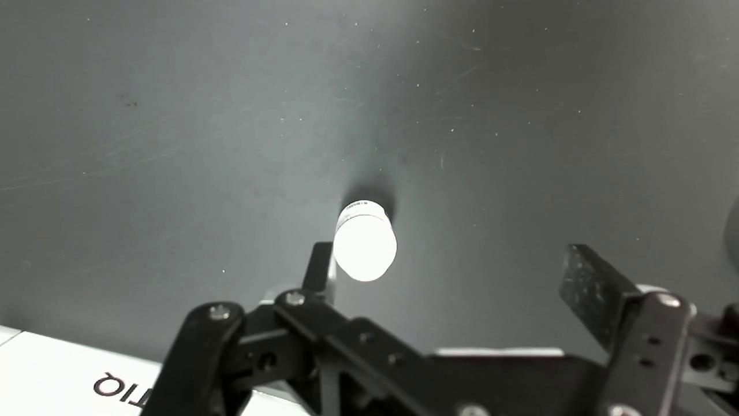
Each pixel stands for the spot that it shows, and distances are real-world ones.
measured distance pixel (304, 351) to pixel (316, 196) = 33.4 centimeters
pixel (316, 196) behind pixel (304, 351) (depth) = 32.8 centimeters
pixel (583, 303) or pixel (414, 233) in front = pixel (583, 303)
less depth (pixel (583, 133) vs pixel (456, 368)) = pixel (456, 368)
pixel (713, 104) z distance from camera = 43.2 centimeters
